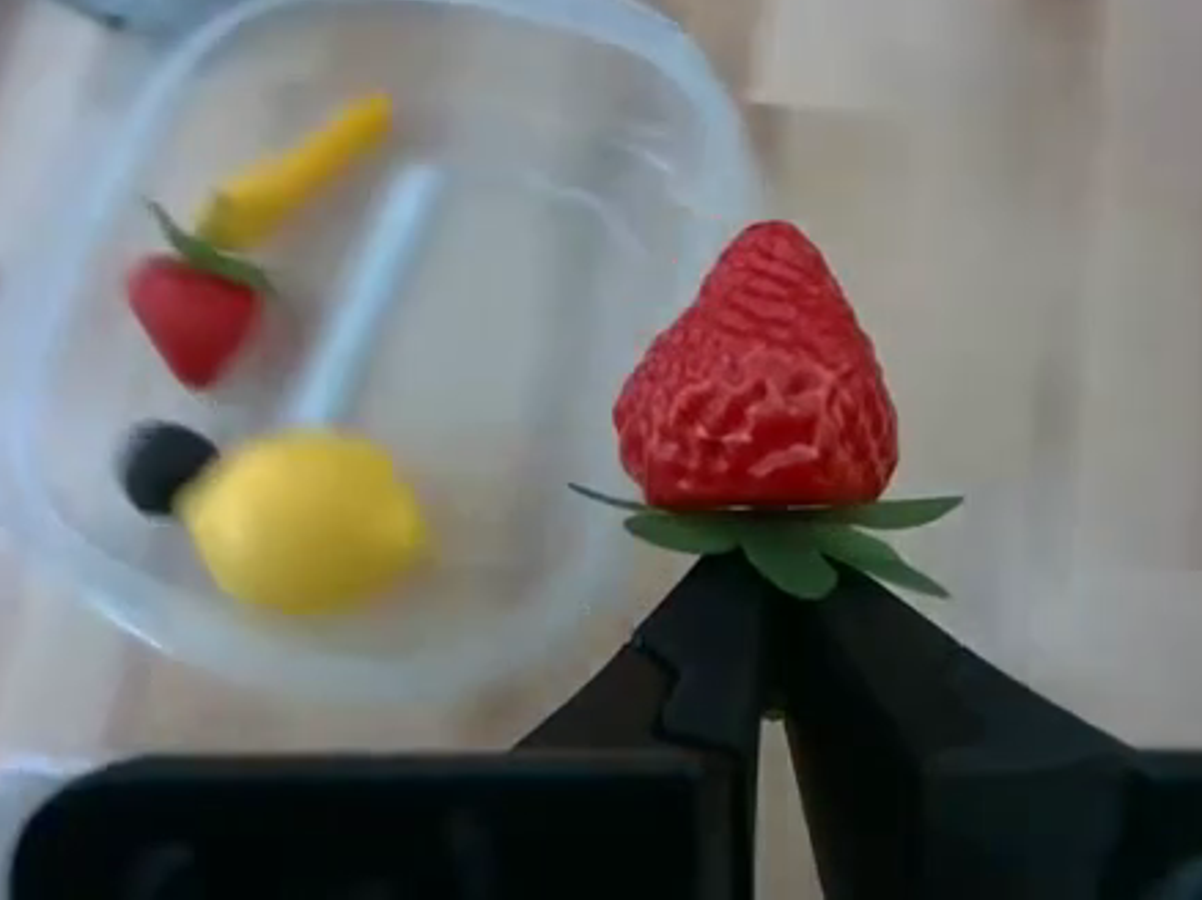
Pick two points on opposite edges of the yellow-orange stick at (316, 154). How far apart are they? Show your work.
True size ≈ 6.6 cm
Opposite edges: (207, 240), (389, 98)
Size in the image = √((389 − 207)² + (240 − 98)²) = 231 px
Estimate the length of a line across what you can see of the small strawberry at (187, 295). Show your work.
True size ≈ 3.0 cm
Opposite edges: (156, 347), (215, 252)
Size in the image = √((215 − 156)² + (347 − 252)²) = 112 px
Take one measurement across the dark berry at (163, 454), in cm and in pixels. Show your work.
True size ≈ 2.2 cm
Opposite edges: (130, 498), (185, 426)
Size in the image = √((185 − 130)² + (498 − 426)²) = 91 px
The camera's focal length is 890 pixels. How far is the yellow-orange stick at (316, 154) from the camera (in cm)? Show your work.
Depth = focal length × true size / size in the image = 890 × 6.6 / 231 = 25.4 cm
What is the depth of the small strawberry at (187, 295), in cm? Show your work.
Depth = focal length × true size / size in the image = 890 × 3.0 / 112 = 23.8 cm
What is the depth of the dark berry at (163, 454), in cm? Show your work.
Depth = focal length × true size / size in the image = 890 × 2.2 / 91 = 21.5 cm
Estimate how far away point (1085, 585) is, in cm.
22.8
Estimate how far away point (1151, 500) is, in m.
0.232
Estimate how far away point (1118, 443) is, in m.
0.237
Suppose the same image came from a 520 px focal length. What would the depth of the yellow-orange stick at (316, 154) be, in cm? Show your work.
Depth = focal length × true size / size in the image = 520 × 6.6 / 231 = 14.9 cm
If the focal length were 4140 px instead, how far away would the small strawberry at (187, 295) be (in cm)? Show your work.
Depth = focal length × true size / size in the image = 4140 × 3.0 / 112 = 110.9 cm
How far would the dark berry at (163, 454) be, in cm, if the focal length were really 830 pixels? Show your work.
Depth = focal length × true size / size in the image = 830 × 2.2 / 91 = 20.1 cm
